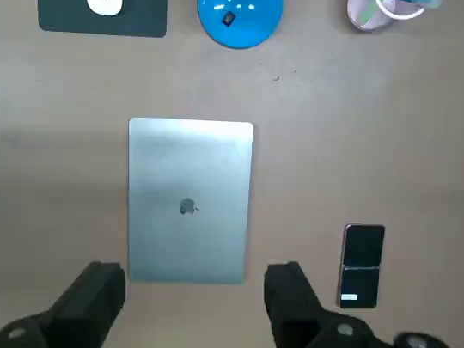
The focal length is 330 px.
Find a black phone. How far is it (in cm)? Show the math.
Location: (363, 264)
Edge pixels: (340, 264), (379, 269)
Size in the image = sqrt((379 - 340)**2 + (269 - 264)**2) = 39 px
Actual size ~ 7.5 cm
Depth = focal length * actual size / size in the image = 330 * 7.5 / 39 = 63.5 cm
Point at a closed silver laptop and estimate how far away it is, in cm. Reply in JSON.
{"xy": [190, 200], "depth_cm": 59.7}
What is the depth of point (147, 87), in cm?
56.3
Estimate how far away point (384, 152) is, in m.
0.59
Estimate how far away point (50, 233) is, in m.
0.60
